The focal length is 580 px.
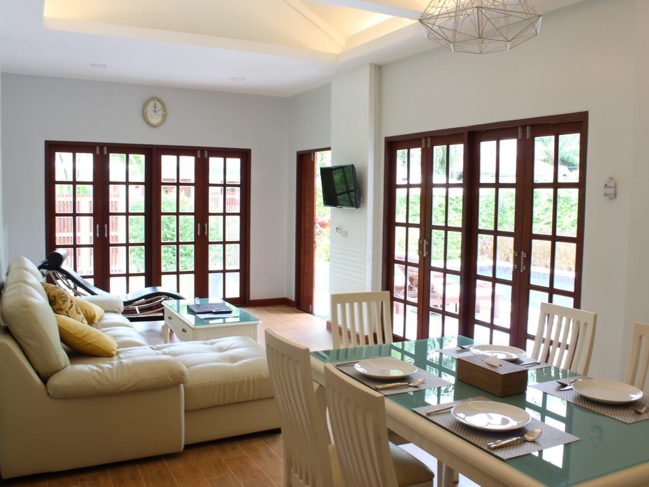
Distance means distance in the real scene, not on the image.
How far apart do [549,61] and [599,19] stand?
15.9 inches

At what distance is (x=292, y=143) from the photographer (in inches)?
298

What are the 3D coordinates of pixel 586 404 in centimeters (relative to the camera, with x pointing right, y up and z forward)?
(93, -57, 206)

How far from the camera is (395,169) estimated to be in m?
5.53

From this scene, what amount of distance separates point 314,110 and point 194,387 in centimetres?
444

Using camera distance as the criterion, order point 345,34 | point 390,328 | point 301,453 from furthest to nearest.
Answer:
point 345,34 → point 390,328 → point 301,453

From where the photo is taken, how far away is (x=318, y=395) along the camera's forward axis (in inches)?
99.3

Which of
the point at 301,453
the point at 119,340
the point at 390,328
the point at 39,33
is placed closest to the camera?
the point at 301,453

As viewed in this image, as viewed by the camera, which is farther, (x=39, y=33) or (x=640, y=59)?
(x=39, y=33)

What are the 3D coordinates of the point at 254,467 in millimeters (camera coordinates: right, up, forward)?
(-377, -1205, 3152)

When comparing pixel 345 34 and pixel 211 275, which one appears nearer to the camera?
pixel 345 34

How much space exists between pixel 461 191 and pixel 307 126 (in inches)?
115

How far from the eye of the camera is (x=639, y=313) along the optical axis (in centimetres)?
332

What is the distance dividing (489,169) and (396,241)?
52.7 inches

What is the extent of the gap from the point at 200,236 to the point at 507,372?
5678mm

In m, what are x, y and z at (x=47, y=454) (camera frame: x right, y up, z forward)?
(-1.39, -1.06, 2.96)

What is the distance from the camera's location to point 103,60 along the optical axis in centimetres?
565

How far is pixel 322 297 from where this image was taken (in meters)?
8.41

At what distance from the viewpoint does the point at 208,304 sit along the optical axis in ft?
17.1

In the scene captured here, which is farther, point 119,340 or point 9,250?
point 9,250

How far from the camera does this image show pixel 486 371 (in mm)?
2178

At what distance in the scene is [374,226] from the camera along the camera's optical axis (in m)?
5.68

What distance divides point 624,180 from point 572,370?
1189 millimetres
